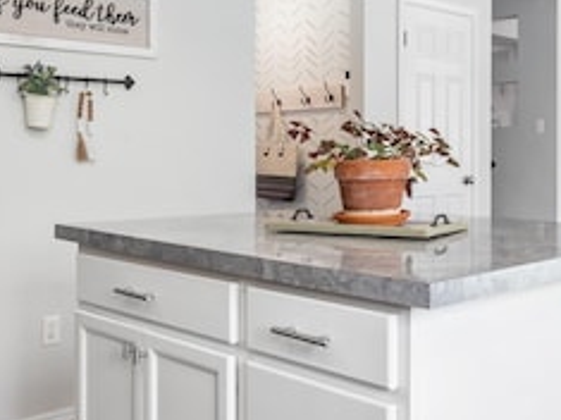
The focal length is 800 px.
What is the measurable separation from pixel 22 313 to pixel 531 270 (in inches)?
92.7

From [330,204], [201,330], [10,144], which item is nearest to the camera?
[201,330]

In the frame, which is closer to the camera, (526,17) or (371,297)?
(371,297)

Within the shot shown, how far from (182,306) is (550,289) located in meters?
0.77

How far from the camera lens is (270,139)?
533 centimetres

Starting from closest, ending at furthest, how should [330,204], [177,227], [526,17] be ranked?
[177,227] < [330,204] < [526,17]

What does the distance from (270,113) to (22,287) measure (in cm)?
247

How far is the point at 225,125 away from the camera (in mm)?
3782

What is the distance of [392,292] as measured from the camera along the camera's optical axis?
1244 mm

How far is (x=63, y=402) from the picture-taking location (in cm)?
335

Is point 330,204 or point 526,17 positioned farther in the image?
point 526,17

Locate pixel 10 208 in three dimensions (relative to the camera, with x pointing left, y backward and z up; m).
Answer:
(0.99, -3.18, 0.01)

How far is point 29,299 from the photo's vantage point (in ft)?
10.7

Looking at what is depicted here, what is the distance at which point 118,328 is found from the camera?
1.97m

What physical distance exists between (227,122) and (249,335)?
2.30 meters

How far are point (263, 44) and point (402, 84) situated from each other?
3.80 ft

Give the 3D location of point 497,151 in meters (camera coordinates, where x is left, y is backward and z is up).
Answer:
(-1.85, -6.60, 0.50)

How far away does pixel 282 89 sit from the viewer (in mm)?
5221

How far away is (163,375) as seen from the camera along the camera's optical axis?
182 centimetres

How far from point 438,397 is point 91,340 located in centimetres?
106

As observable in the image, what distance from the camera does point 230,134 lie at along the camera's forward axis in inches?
150

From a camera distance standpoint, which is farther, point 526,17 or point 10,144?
point 526,17

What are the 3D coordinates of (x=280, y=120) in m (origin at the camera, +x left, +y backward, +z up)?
(-0.02, -5.21, 0.58)
